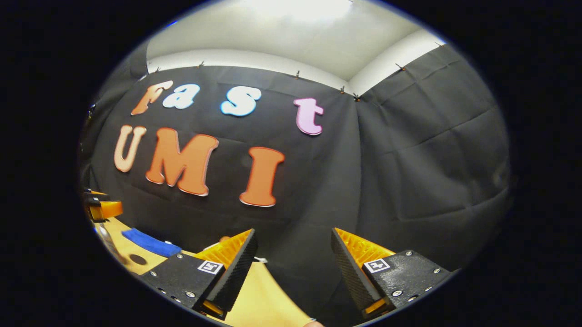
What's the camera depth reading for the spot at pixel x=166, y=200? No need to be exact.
approx. 49 centimeters

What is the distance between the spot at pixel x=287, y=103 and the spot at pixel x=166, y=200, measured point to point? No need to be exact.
approx. 78 centimeters

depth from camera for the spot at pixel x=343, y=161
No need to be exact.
approx. 69 centimeters

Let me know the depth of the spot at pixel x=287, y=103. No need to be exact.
approx. 67 centimeters

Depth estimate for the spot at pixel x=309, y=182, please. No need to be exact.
approx. 68 centimeters

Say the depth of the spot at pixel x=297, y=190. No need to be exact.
approx. 66 centimeters

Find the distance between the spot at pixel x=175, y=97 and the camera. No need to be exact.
approx. 51 centimeters

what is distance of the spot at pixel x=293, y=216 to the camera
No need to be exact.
approx. 65 centimeters

